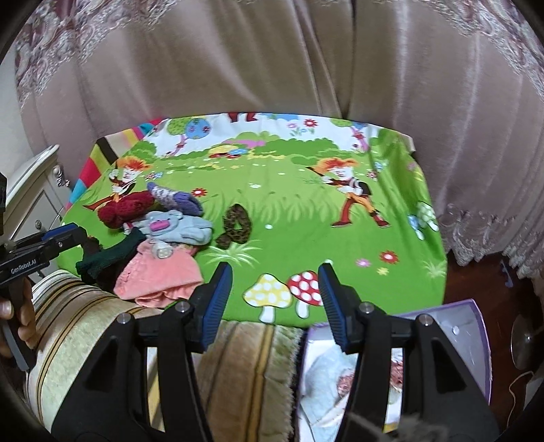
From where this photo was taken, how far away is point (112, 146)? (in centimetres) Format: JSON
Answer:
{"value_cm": 47.4}
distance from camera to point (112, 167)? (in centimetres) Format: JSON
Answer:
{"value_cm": 47.0}
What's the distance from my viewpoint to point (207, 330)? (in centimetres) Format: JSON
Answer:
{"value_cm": 7.4}
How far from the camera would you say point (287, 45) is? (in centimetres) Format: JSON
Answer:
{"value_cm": 42.5}
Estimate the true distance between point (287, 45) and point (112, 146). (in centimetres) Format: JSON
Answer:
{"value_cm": 59.4}
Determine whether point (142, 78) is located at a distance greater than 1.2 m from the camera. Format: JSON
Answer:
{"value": false}
